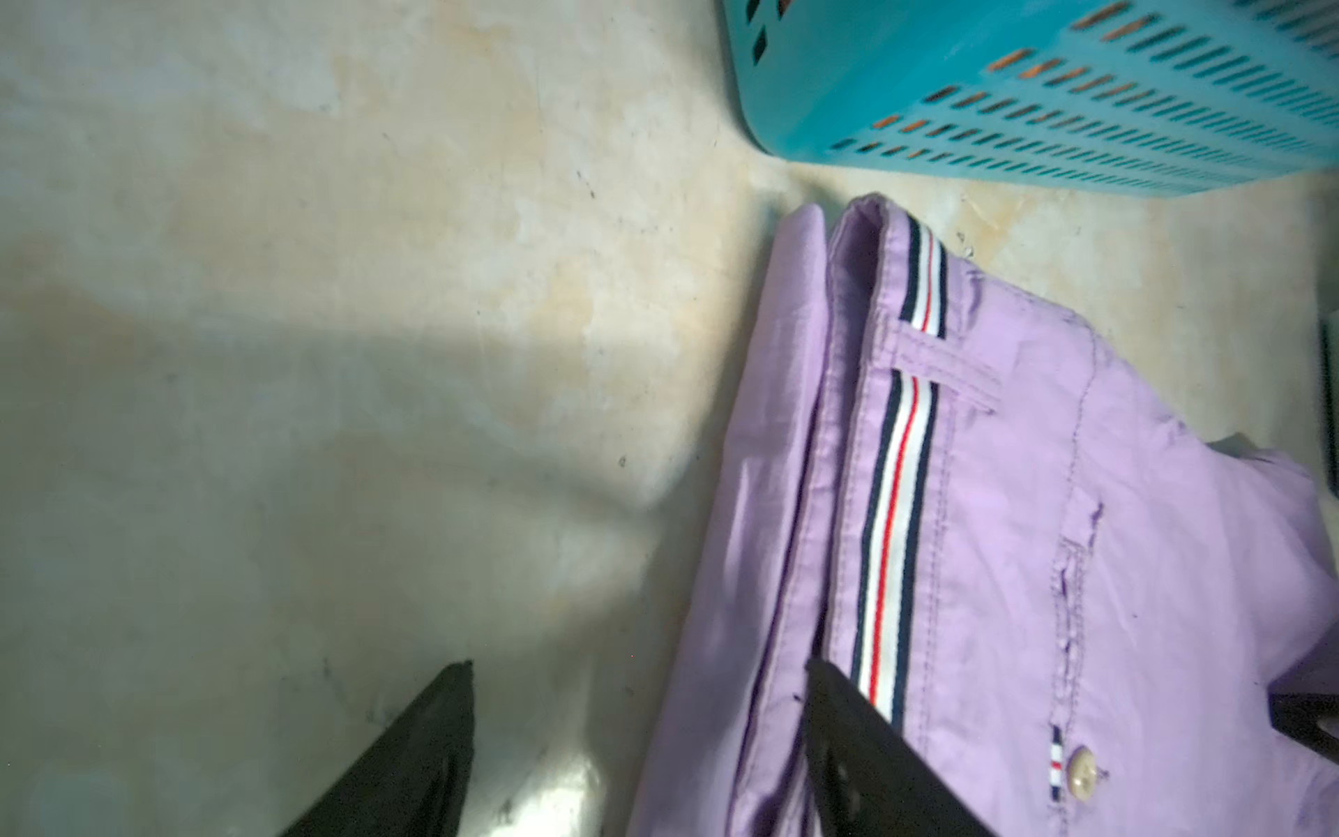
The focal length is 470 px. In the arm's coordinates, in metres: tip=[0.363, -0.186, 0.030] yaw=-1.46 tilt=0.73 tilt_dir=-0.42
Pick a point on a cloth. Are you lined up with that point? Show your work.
Cloth: pixel (1062, 582)
Spot straight below the gripper: (625, 654)
Offset right in the image ≈ 0.152 m
Offset up in the image ≈ 0.006 m
Image right, in the arm's axes = (cos(yaw), sin(yaw)) = (cos(-1.46), sin(-1.46)) = (0.111, -0.994)
Image up, in the arm's axes = (-sin(yaw), cos(yaw)) = (0.994, 0.111)
Move = offset right · image right + offset up · image up = 0.152 · (0.111, -0.994) + 0.006 · (0.994, 0.111) = (0.023, -0.150) m
Target = tip + move = (0.363, -0.186) + (0.023, -0.150) = (0.386, -0.336) m
Distance to move = √(0.023² + (-0.150)²) = 0.152 m
Lined up (within 0.02 m)? 0.152 ≥ 0.02, so no
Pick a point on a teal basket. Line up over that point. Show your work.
Teal basket: pixel (1160, 97)
Spot straight below the gripper: (625, 654)
Offset right in the image ≈ 0.131 m
Offset up in the image ≈ 0.133 m
Image right, in the arm's axes = (cos(yaw), sin(yaw)) = (cos(-1.46), sin(-1.46)) = (0.111, -0.994)
Image up, in the arm's axes = (-sin(yaw), cos(yaw)) = (0.994, 0.111)
Move = offset right · image right + offset up · image up = 0.131 · (0.111, -0.994) + 0.133 · (0.994, 0.111) = (0.147, -0.115) m
Target = tip + move = (0.363, -0.186) + (0.147, -0.115) = (0.510, -0.301) m
Distance to move = √(0.147² + (-0.115)²) = 0.187 m
Lined up already (within 0.02 m)? 0.187 ≥ 0.02, so no
